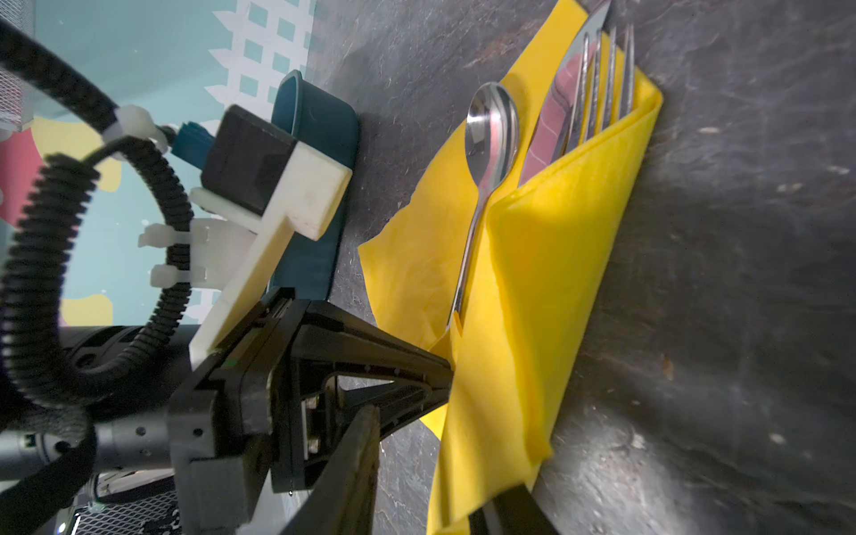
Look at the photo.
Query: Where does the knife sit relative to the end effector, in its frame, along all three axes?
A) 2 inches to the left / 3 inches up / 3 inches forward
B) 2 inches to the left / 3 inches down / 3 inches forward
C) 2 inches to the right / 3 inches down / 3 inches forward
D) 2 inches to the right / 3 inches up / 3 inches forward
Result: D
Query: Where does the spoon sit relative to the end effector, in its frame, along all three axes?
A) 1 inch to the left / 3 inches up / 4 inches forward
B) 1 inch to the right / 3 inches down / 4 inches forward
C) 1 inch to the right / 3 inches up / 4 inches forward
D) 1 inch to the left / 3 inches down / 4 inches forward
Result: C
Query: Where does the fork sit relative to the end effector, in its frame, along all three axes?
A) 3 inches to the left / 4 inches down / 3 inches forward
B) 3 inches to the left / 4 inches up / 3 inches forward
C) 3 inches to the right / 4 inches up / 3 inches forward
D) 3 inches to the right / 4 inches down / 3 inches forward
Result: C
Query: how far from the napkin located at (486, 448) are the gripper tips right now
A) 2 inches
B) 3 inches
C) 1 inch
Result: C
